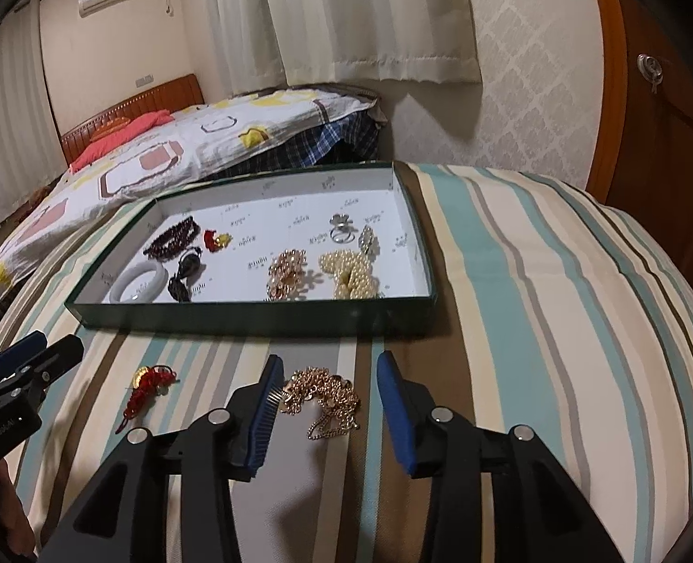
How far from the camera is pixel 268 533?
0.091 metres

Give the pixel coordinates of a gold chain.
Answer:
(326,399)

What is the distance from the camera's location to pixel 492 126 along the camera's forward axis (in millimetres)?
628

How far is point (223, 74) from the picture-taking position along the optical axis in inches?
51.61

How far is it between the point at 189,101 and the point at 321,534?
2.951 meters

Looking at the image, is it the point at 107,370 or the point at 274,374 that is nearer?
the point at 274,374

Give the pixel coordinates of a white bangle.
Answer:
[139,281]

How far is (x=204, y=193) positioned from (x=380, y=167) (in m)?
0.225

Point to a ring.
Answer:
(339, 231)

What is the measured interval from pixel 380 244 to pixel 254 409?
190 mm

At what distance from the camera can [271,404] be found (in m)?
0.088

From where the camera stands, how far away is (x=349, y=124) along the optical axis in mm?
797

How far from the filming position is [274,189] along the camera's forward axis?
0.325 metres

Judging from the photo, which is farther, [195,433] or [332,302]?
[332,302]

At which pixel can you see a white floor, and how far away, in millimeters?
[237,281], 224 millimeters

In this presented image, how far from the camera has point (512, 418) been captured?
12.3 cm

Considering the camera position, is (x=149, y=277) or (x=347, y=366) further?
(x=149, y=277)

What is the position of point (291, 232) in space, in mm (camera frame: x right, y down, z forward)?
(-53, -48, 271)

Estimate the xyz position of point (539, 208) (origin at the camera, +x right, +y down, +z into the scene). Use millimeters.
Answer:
(236, -91, 279)

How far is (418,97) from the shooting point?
0.742 metres

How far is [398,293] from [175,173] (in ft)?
2.193
